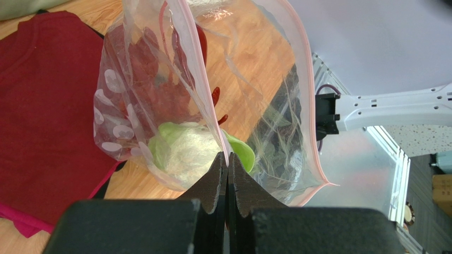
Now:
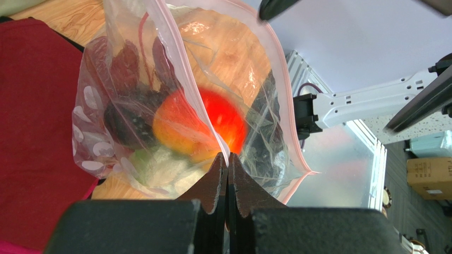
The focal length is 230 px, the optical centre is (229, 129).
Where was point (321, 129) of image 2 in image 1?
[339, 132]
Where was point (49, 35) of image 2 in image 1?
[80, 27]
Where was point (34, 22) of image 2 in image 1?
[68, 14]
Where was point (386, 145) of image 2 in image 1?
[410, 158]
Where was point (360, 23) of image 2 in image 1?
[384, 25]
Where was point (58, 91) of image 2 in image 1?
[84, 79]
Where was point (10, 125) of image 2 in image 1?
[40, 108]
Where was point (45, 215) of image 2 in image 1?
[66, 194]
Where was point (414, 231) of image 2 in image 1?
[440, 252]
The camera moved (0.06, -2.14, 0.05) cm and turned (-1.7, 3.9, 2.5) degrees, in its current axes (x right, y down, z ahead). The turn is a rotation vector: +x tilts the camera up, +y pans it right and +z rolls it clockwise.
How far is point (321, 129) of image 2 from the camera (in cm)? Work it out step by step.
In image 1: (339, 132)
Lens distortion: small
With the camera's turn undone = (339, 132) rotated by (1.7, -3.9, -2.5) degrees = (320, 121)
Shift in y = 121 - 129 = -8 px, too small to triangulate
Estimated depth ≈ 48.3 cm
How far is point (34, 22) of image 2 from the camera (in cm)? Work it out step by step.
In image 1: (68, 14)
Lens distortion: small
With the camera's turn undone = (68, 14) rotated by (1.7, -3.9, -2.5) degrees = (35, 7)
Shift in y = 7 - 22 = -15 px
Pixels from centre = 7 - 129 = -122 px
Depth = (focal length × move down - pixels from centre × move ahead) / shift = (230 × (-2.14) - (-122) × 0.05) / (-15) = (-492.2 - (-6.1)) / (-15) = -486.1 / (-15) = 32.4 cm
